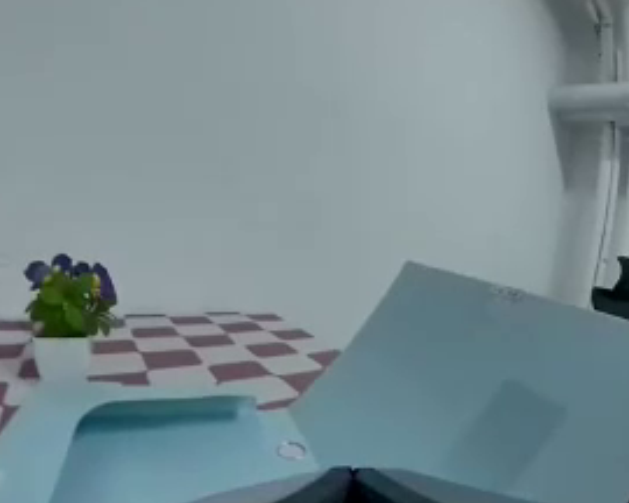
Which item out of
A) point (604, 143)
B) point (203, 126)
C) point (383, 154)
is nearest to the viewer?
point (203, 126)

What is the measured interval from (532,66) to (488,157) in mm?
775

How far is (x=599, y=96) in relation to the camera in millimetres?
1581

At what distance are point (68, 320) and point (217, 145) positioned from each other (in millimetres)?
550

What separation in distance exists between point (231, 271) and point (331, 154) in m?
0.422

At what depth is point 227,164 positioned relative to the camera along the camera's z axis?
0.816m

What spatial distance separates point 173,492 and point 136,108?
0.717m

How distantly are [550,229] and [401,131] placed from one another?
5.106 feet

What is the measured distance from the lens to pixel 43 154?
602mm

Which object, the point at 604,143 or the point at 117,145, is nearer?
the point at 117,145

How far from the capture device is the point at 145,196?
72.3 cm

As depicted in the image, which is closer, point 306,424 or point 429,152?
point 306,424

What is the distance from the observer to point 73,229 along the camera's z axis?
0.646 metres

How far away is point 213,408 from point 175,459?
0.078m

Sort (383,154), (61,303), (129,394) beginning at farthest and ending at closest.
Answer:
(383,154), (61,303), (129,394)

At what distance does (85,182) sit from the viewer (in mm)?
652

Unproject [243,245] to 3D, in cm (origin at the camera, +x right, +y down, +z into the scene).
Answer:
(-17.2, -1.5, 85.8)

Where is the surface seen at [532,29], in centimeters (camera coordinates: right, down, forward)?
(117.8, -130.2, 165.3)

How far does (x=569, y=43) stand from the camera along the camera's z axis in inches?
79.46

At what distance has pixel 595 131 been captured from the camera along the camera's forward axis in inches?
78.97

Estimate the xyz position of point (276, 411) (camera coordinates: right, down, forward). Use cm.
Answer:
(-4.8, 18.6, 38.5)

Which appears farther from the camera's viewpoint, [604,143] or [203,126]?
[604,143]

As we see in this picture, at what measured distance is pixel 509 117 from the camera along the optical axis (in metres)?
1.543
